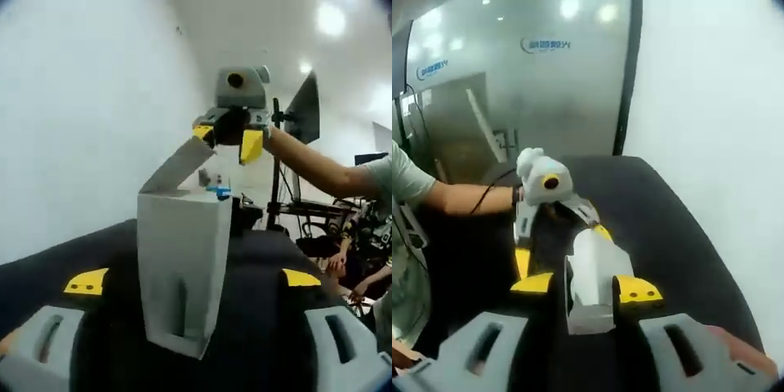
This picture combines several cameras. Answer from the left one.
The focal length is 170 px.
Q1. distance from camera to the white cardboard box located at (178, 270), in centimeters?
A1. Looks like 11.8 cm.

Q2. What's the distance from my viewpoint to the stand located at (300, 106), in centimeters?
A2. Roughly 67.2 cm.

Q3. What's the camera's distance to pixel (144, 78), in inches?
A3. Roughly 28.5 in from the viewpoint.

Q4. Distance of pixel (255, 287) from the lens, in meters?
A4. Roughly 0.267 m from the viewpoint.

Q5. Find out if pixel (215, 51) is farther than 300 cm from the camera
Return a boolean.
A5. False

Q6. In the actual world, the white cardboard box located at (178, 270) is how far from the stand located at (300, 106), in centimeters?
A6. Around 93.1 cm.

